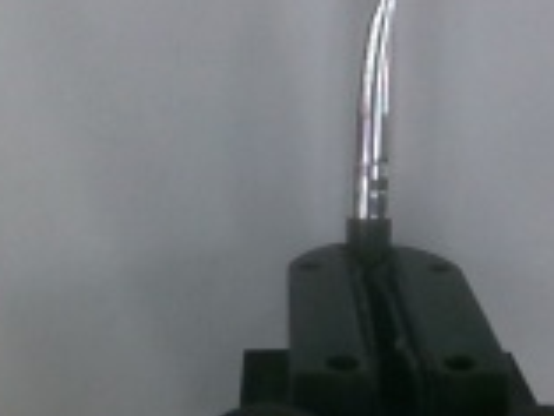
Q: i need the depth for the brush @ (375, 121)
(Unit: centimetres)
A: Looks like 10.8 centimetres.
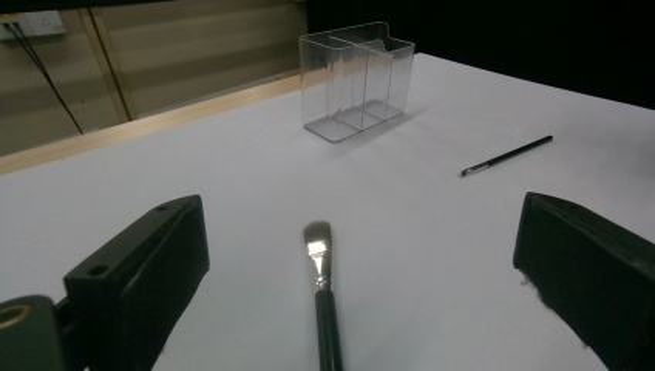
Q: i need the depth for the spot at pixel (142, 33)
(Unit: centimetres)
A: Looks like 124.0 centimetres.
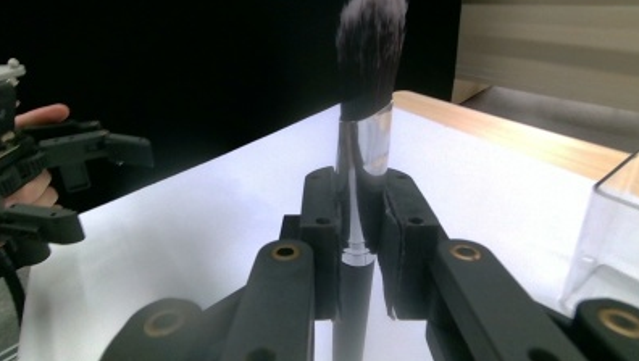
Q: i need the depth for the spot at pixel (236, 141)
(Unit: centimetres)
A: Looks like 88.7 centimetres.
